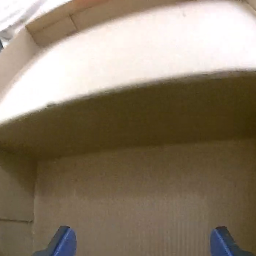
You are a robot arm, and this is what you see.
Question: I want to know how far the box floor at (147, 196) is from the camera.
a) 1.2 inches
b) 2.3 inches
c) 4.2 inches
d) 7.8 inches
Answer: d

Question: Say how far the point at (165, 35) is from the box floor at (147, 196).
a) 2.5 inches
b) 5.5 inches
c) 11.9 inches
d) 25.9 inches
Answer: b

Question: How long would a straight line from the point at (154, 30) to the point at (12, 163) be?
a) 8.0 inches
b) 2.7 inches
c) 1.6 inches
d) 4.6 inches
Answer: a

Question: how far is it the point at (247, 20) to the point at (238, 24)
(in inches)
Answer: 0.6 inches

Question: What's the camera's distance to the point at (148, 251)?
a) 7.0 inches
b) 3.2 inches
Answer: a

Question: Give an estimate of the distance between the point at (148, 251) and the point at (205, 214).
a) 10.7 inches
b) 1.1 inches
c) 5.1 inches
d) 2.4 inches
Answer: d

Question: I want to know how far the point at (247, 20) is from the camera.
a) 2.5 inches
b) 5.6 inches
c) 3.7 inches
Answer: b

